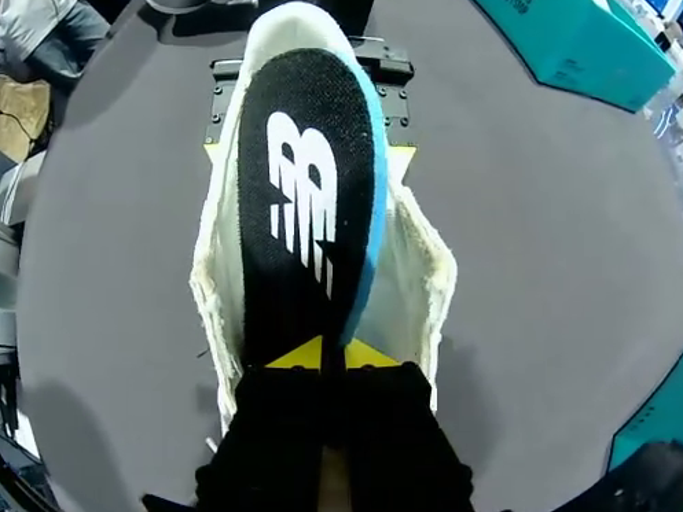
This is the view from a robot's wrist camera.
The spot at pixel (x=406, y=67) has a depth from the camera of 15.4 centimetres.
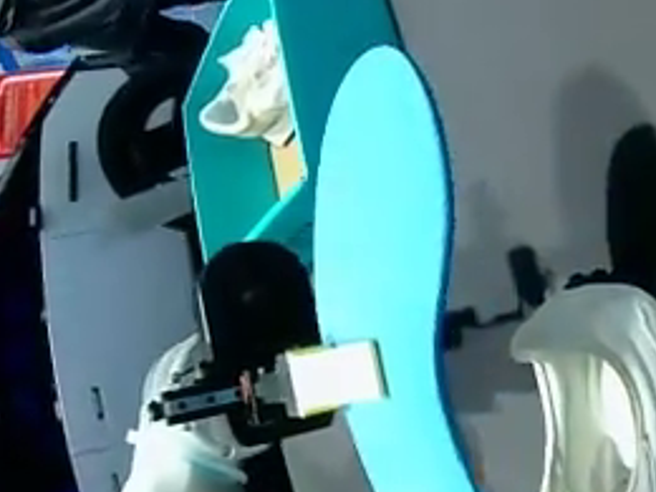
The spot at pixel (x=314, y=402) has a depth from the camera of 20.3 centimetres.
